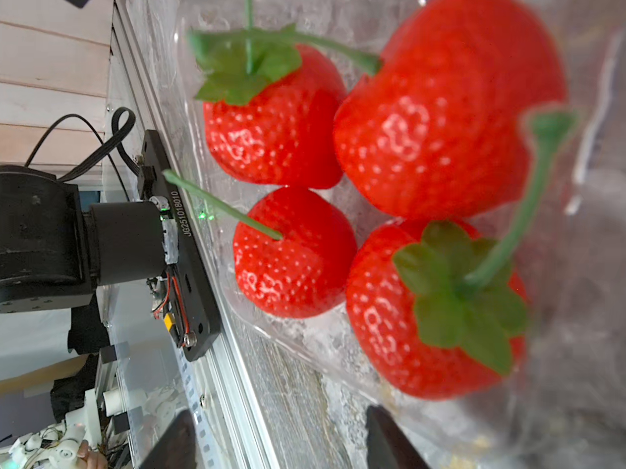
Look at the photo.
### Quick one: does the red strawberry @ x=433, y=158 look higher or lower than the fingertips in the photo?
higher

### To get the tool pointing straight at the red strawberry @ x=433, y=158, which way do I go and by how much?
right: 25 mm / up: 74 mm

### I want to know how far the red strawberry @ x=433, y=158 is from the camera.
~57 mm

